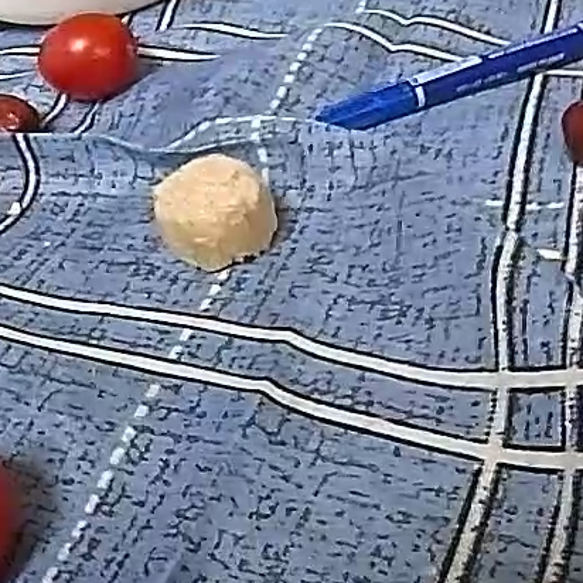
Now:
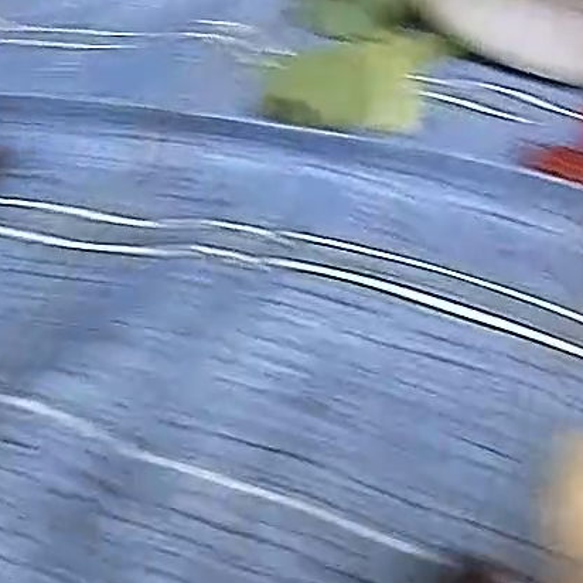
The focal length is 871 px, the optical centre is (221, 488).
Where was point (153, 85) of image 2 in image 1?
out of view
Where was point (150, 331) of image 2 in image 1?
out of view
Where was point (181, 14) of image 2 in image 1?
out of view
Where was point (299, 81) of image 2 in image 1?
out of view
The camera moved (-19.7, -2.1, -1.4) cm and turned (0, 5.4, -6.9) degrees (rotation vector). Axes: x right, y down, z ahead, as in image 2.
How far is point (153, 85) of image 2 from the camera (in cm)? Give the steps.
Same point in image 1: out of view, so can't triangulate
Estimated depth: about 31.3 cm
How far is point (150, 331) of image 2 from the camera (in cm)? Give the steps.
Same point in image 1: out of view, so can't triangulate
Estimated depth: about 23.3 cm
